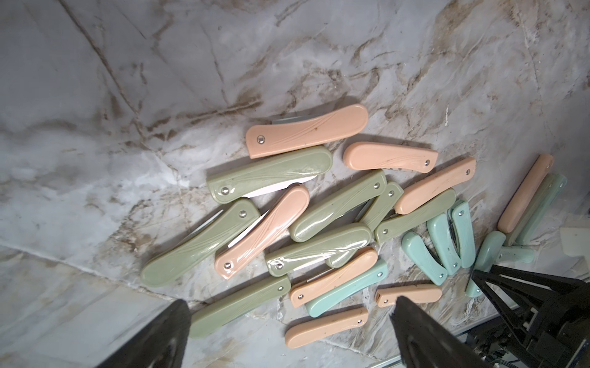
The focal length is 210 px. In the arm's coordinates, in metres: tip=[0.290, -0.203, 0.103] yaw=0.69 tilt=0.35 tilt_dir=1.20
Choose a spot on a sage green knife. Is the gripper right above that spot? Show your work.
Sage green knife: pixel (267, 175)
Going straight down, the gripper lands at: (261, 228)
Gap right in the image: about 0.006 m
Gap up in the image: about 0.040 m
Image right, in the arm's axes = (cos(yaw), sin(yaw)) = (cos(0.69), sin(0.69)) = (0.771, 0.637)
Image up, in the arm's axes = (-sin(yaw), cos(yaw)) = (-0.637, 0.771)
Move = gap right * image right + gap up * image up = 0.006 * (0.771, 0.637) + 0.040 * (-0.637, 0.771) = (-0.021, 0.035) m
New position = tip + move = (0.290, -0.203) + (-0.021, 0.035) = (0.269, -0.168) m
Distance to move = sqrt((-0.021)^2 + 0.035^2) = 0.041 m
Lined up (within 0.02 m)? 0.041 >= 0.02, so no
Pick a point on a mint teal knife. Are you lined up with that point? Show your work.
Mint teal knife: pixel (371, 276)
Going straight down, the gripper lands at: (261, 228)
Gap right in the image: about 0.115 m
Gap up in the image: about -0.071 m
Image right, in the arm's axes = (cos(yaw), sin(yaw)) = (cos(0.69), sin(0.69)) = (0.771, 0.637)
Image up, in the arm's axes = (-sin(yaw), cos(yaw)) = (-0.637, 0.771)
Move = gap right * image right + gap up * image up = 0.115 * (0.771, 0.637) + (-0.071) * (-0.637, 0.771) = (0.134, 0.019) m
New position = tip + move = (0.290, -0.203) + (0.134, 0.019) = (0.424, -0.184) m
Distance to move = sqrt(0.134^2 + 0.019^2) = 0.135 m
Lined up (within 0.02 m)? 0.135 >= 0.02, so no
